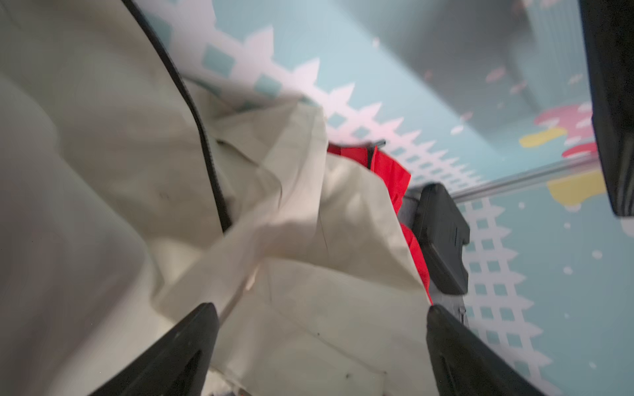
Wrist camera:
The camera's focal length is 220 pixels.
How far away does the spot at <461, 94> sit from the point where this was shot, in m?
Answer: 0.327 m
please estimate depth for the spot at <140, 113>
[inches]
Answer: 6.2 in
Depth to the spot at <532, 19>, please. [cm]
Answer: 23.6 cm
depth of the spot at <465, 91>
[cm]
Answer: 32.4 cm
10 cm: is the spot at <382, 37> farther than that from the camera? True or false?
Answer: true
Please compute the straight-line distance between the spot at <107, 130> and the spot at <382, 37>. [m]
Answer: 0.256 m
